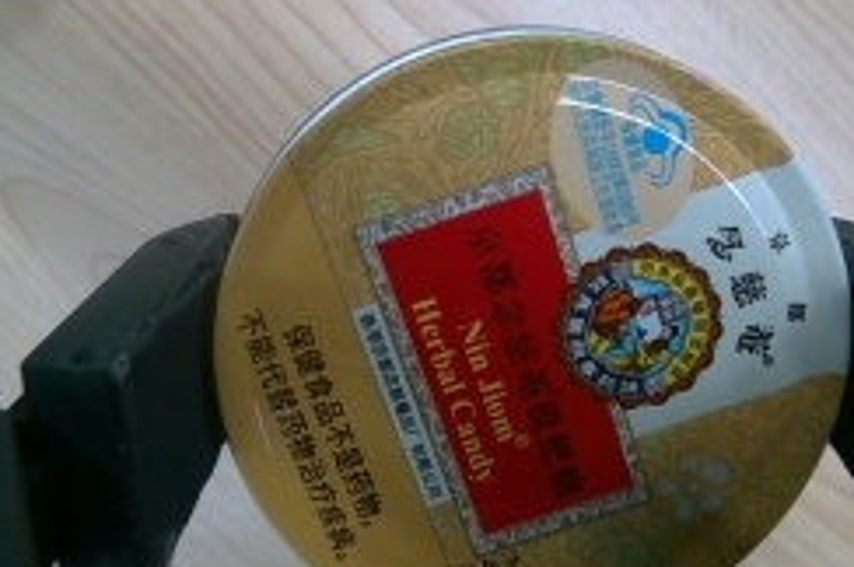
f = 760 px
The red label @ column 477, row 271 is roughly 1.4 centimeters across.
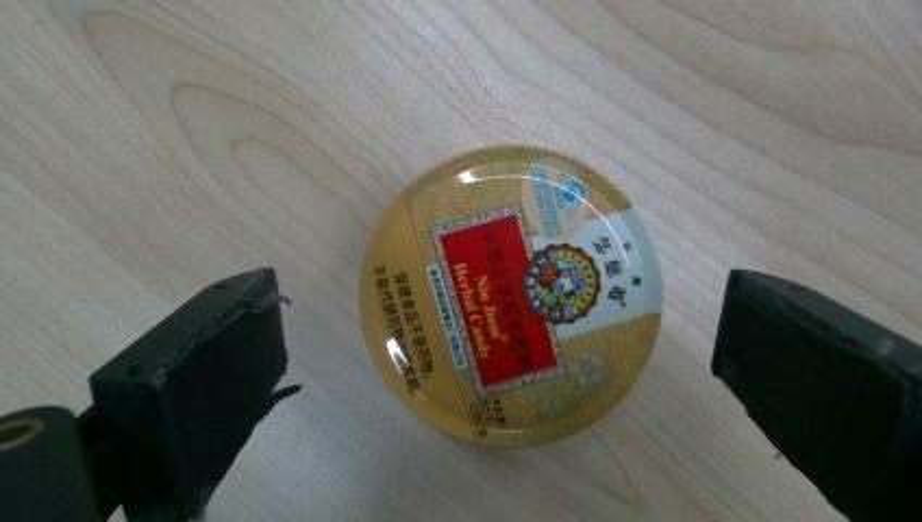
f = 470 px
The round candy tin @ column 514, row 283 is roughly 6.8 centimeters across.
